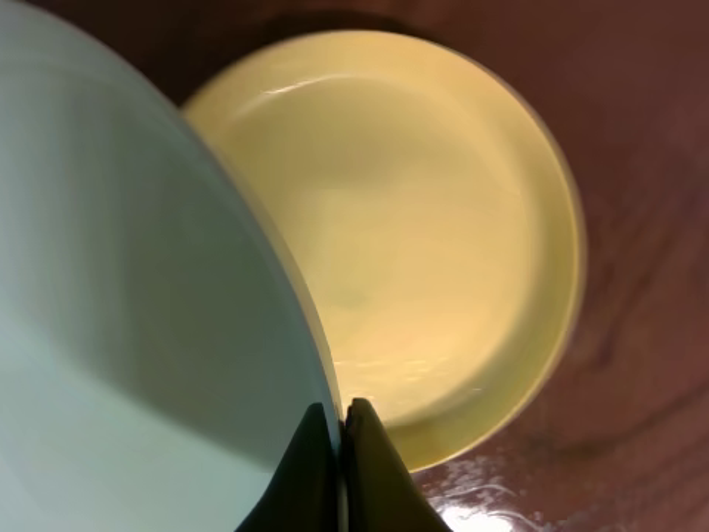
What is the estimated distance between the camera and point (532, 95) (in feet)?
0.752

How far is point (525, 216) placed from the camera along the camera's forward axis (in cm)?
22.2

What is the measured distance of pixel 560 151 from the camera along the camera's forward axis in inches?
8.94

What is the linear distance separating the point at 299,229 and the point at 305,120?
4.8 cm

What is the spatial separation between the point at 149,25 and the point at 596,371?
0.868ft

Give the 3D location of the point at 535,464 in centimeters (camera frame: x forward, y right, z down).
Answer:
(23.6, 8.7, 9.6)

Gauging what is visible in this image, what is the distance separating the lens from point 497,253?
0.733 ft

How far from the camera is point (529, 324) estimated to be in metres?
0.222

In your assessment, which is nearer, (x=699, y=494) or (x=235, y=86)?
(x=235, y=86)

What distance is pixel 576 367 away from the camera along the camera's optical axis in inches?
9.31

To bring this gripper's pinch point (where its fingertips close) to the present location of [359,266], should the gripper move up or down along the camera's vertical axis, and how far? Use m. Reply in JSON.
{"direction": "up", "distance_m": 0.034}

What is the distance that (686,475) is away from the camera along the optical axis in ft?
0.802

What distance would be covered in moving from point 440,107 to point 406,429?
14.6 cm

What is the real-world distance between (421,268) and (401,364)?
0.045 metres

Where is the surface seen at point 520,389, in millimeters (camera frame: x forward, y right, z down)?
(212, 72, 54)

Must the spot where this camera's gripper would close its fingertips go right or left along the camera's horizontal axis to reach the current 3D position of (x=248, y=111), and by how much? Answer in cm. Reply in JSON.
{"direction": "left", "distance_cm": 4.0}

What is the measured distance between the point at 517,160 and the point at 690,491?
0.185 metres

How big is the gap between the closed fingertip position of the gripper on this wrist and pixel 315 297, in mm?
126

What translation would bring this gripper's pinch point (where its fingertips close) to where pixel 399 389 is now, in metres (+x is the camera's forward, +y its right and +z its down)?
(0.127, 0.026, 0.022)

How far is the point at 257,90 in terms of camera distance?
199 mm

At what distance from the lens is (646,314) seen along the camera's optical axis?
23.9 centimetres

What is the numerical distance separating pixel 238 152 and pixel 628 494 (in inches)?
9.75

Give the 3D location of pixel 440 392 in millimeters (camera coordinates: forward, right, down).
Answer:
(222, 39, 58)
